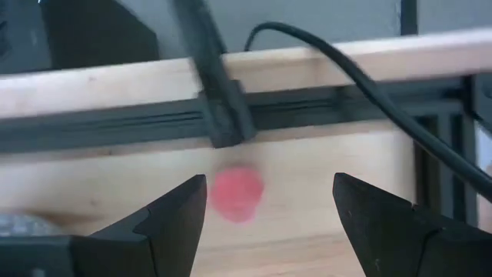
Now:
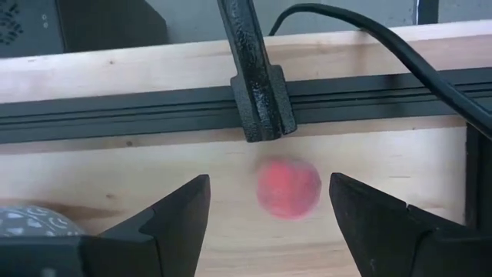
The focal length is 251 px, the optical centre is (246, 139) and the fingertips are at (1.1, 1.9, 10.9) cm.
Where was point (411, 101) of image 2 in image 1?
[360, 107]
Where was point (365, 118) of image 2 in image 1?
[318, 123]
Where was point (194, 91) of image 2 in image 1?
[165, 104]
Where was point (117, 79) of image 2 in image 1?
[97, 95]
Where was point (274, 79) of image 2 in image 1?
[233, 92]
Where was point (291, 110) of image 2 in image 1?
[251, 118]
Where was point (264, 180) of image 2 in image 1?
[222, 185]
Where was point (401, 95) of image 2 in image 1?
[351, 103]
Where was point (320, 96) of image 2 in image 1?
[278, 105]
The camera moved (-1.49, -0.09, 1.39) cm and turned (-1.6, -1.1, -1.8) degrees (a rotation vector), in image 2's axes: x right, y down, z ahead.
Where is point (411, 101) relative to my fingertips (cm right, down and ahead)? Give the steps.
Match in image 1: (360, 107)
Lens distortion: small
Without the rotation = (360, 107) rotated by (1.6, 1.1, 1.8) degrees = (367, 103)
Disparity in x = 367 - 411 = -44 px
Pixels from centre = 367 - 246 = 121 px
Depth = (focal length * move right - pixels from centre * move ahead) / disparity = (251 * (-1.49) - 121 * 1.39) / (-44) = (-373.99 - 168.19) / (-44) = -542.18 / (-44) = 12.3 cm
Right of the camera = (x - centre x) * depth / focal length = (411 - 246) * 12.3 / 251 = 8.1 cm
Down from the camera = (y - centre y) * depth / focal length = (101 - 139) * 12.3 / 251 = -1.9 cm
From the fingertips = (right, down, depth) - fingertips = (8.1, -1.9, 12.3) - (1.1, 1.9, 10.9) = (7.0, -3.8, 1.4) cm
Would closing now pinch that exact spot? no
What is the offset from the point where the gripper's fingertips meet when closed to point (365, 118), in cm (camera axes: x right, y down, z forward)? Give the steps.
Match in image 1: (318, 123)
Lens distortion: small
Without the rotation = (318, 123) rotated by (1.6, 1.1, 1.8) degrees = (324, 118)
Disparity in x = 324 - 365 = -41 px
Pixels from centre = 324 - 246 = 78 px
Depth = (focal length * move right - pixels from centre * move ahead) / disparity = (251 * (-1.49) - 78 * 1.39) / (-41) = (-373.99 - 108.42) / (-41) = -482.41 / (-41) = 11.8 cm
Right of the camera = (x - centre x) * depth / focal length = (365 - 246) * 11.8 / 251 = 5.6 cm
Down from the camera = (y - centre y) * depth / focal length = (118 - 139) * 11.8 / 251 = -1.0 cm
From the fingertips = (right, down, depth) - fingertips = (5.6, -1.0, 11.8) - (1.1, 1.9, 10.9) = (4.5, -2.9, 0.9) cm
Would closing now pinch that exact spot? no
